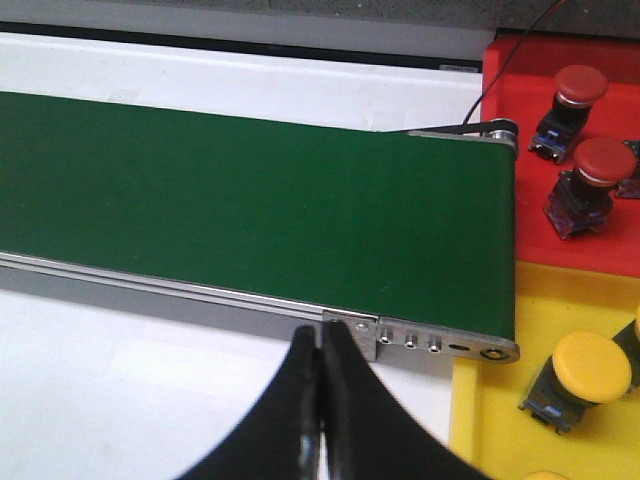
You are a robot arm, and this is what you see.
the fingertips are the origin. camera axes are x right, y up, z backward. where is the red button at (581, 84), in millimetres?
(196, 140, -257)
